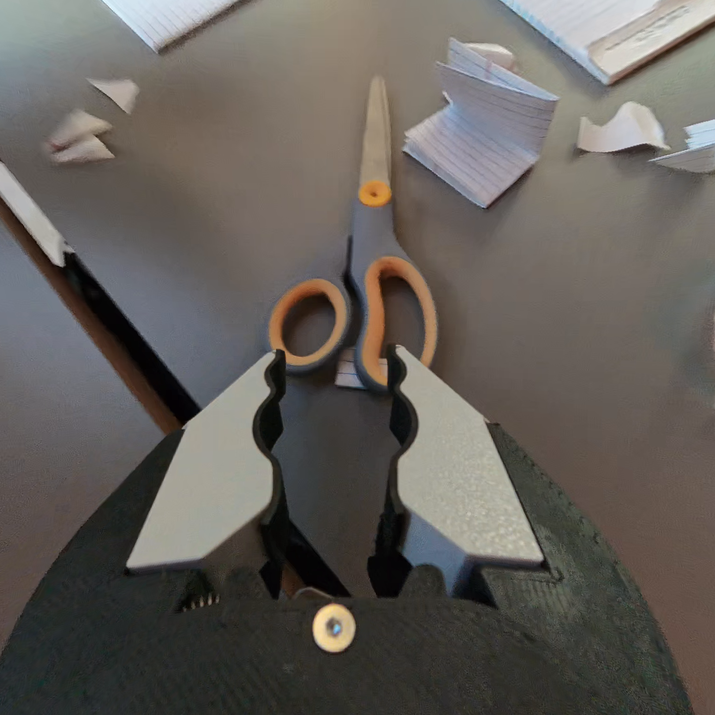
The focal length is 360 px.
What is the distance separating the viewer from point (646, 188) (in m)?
0.21

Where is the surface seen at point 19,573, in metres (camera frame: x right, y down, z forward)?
(-0.151, 0.096, 0.144)

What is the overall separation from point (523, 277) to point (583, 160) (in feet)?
0.28

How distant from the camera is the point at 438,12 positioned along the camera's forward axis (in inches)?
10.45

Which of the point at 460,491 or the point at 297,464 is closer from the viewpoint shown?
the point at 460,491

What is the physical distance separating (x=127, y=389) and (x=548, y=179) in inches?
10.12

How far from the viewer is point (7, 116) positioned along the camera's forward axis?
241mm

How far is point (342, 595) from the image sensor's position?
0.478 ft

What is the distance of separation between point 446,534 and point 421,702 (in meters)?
0.03

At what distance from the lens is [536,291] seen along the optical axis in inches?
7.57

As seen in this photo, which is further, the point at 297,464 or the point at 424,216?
the point at 424,216

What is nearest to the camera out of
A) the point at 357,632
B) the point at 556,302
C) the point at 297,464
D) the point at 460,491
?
the point at 357,632

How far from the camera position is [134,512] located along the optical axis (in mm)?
66

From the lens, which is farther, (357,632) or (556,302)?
(556,302)

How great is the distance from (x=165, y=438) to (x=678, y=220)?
26.6 cm

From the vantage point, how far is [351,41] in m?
0.26

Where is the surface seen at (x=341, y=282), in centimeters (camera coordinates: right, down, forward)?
(-0.9, -3.6, 17.9)

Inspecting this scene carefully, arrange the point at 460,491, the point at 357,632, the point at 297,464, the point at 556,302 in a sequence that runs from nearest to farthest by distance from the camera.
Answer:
the point at 357,632 → the point at 460,491 → the point at 297,464 → the point at 556,302

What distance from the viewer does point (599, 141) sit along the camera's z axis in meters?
0.22

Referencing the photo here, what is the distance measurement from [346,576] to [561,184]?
0.23m

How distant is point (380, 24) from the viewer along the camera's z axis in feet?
0.86

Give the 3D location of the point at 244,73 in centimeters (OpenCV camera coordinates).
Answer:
(-7.8, -19.0, 25.0)

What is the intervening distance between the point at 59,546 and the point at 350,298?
17.9cm
